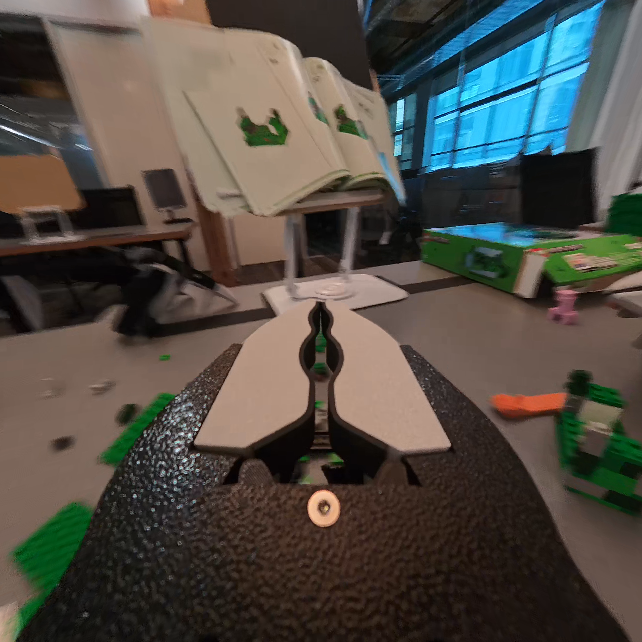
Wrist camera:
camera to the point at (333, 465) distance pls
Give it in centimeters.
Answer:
Approximately 18.9 cm.
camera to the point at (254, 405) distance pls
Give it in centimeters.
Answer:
Approximately 7.4 cm.
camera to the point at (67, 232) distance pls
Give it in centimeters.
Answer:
Approximately 136.8 cm.
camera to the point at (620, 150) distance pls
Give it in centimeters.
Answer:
Approximately 308.6 cm.
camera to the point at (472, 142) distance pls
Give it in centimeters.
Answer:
Approximately 457.8 cm.
